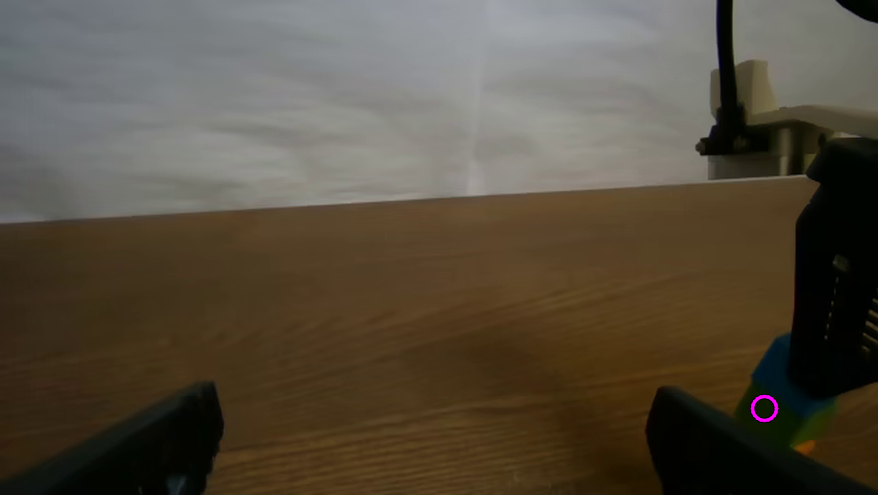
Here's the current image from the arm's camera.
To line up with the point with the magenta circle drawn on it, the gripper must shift right.
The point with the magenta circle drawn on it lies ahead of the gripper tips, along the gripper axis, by 106 mm.
